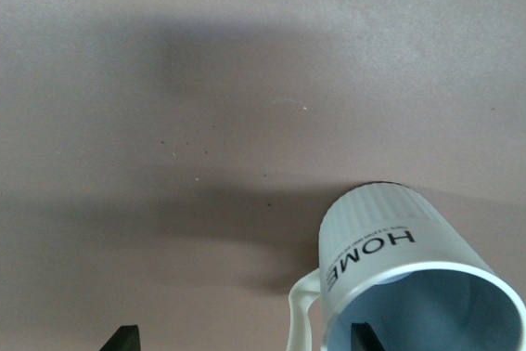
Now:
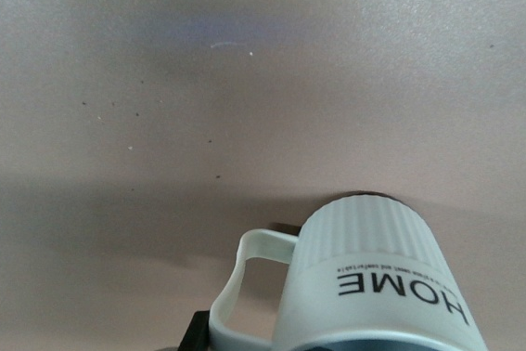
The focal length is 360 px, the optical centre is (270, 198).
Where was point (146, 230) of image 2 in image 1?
[201, 248]
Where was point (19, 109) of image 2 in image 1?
[106, 145]
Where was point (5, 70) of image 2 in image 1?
[99, 114]
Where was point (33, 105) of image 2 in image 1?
[119, 142]
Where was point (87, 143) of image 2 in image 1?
[160, 174]
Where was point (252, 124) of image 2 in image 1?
[301, 162]
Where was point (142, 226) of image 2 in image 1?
[199, 244]
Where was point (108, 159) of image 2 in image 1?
[176, 187]
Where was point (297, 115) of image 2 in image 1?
[338, 156]
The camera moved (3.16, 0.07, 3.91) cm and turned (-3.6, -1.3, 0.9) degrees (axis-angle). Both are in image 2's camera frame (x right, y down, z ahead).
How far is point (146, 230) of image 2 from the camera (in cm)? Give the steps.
Same point in image 1: (201, 248)
Lens distortion: small
With the camera's turn undone = (201, 248) rotated by (3.6, 1.3, -0.9) degrees = (210, 226)
Shift in x = 210 - 146 = 64 px
Pixels from centre = 210 - 270 = -60 px
Depth = (focal length * move right - pixels from centre * move ahead) / shift = (360 * 3.16 - (-60) * 3.91) / 64 = (1137.6 - (-234.6)) / 64 = 1372.2 / 64 = 21.4 cm
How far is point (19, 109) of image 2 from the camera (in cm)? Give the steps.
Same point in image 1: (106, 145)
Lens distortion: small
With the camera's turn undone = (106, 145) rotated by (3.6, 1.3, -0.9) degrees = (113, 125)
Shift in x = 113 - 19 = 94 px
Pixels from centre = 113 - 270 = -157 px
Depth = (focal length * move right - pixels from centre * move ahead) / shift = (360 * 3.16 - (-157) * 3.91) / 94 = (1137.6 - (-613.87)) / 94 = 1751.47 / 94 = 18.6 cm
